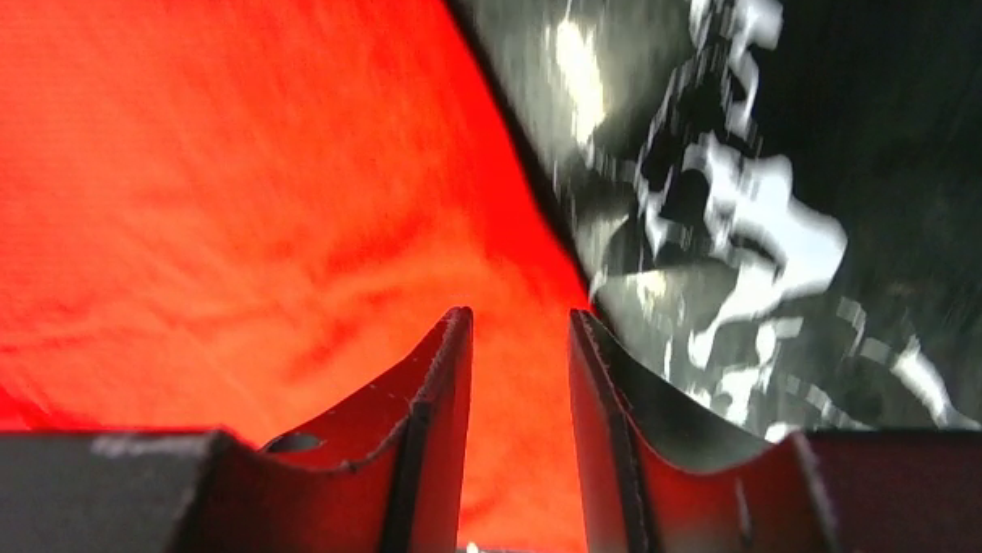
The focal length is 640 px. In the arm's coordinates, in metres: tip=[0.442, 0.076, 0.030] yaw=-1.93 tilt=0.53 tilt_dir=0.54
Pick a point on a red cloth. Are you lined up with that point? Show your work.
Red cloth: at (261, 174)
Spot straight below the gripper: (550, 276)
Error right in the picture ≈ -0.094 m
Error up in the picture ≈ 0.012 m
Picture right, in the arm's axes = (cos(yaw), sin(yaw)) = (cos(-1.93), sin(-1.93)) = (-0.352, -0.936)
Picture up, in the arm's axes = (-sin(yaw), cos(yaw)) = (0.936, -0.352)
Move = error right * picture right + error up * picture up = -0.094 * (-0.352, -0.936) + 0.012 * (0.936, -0.352) = (0.044, 0.084) m
Target = tip + move = (0.442, 0.076) + (0.044, 0.084) = (0.486, 0.160) m
Distance to move = sqrt(0.044^2 + 0.084^2) = 0.095 m
Lined up (within 0.02 m)? 0.095 >= 0.02, so no
